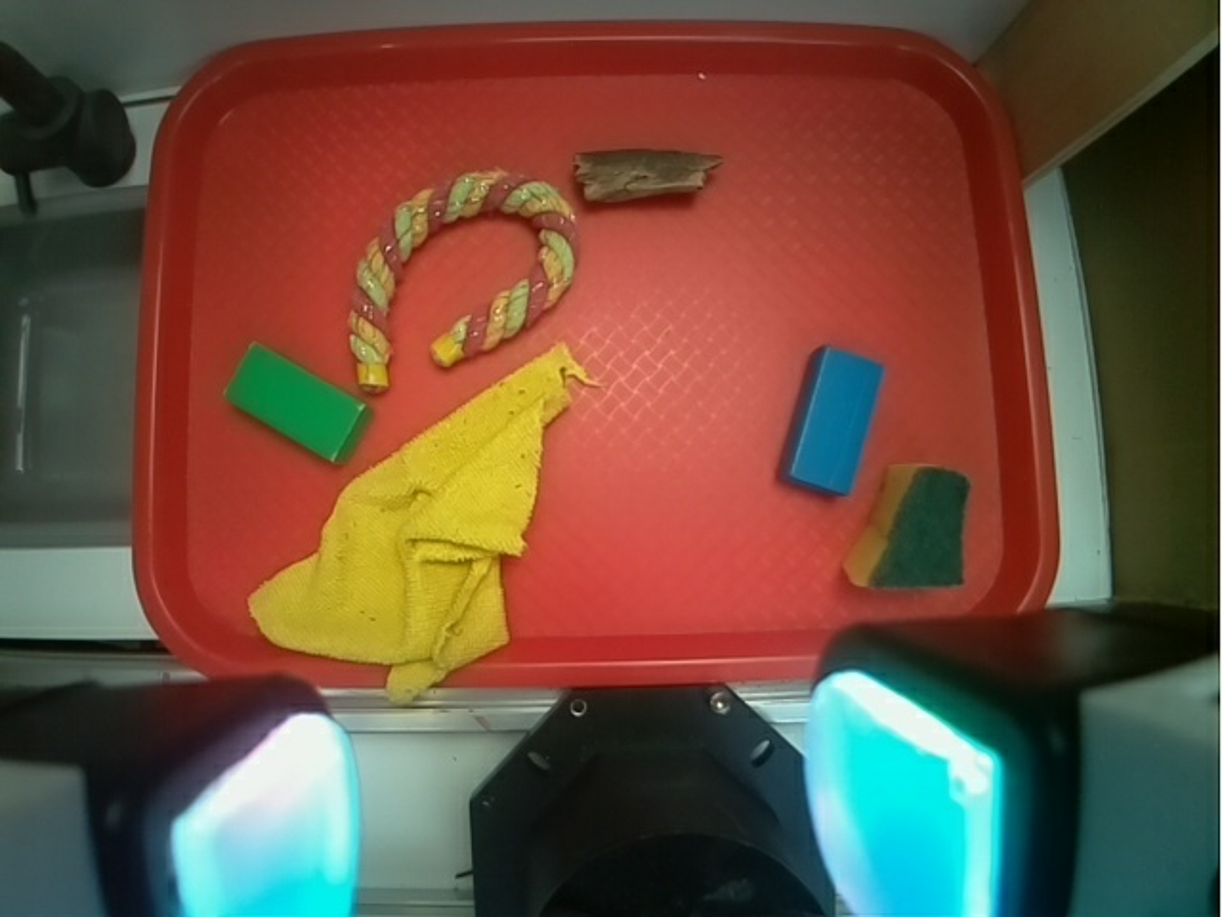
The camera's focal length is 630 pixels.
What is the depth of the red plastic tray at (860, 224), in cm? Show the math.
True span ≈ 42.6 cm
Opposite edges: (139, 366), (1040, 342)
Apparent span = √((1040 − 139)² + (366 − 342)²) = 901 px
Depth = focal length × true span ÷ apparent span = 630 × 42.6 ÷ 901 = 29.8 cm
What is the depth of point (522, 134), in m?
0.307
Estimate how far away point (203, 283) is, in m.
0.299
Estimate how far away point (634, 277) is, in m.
0.301
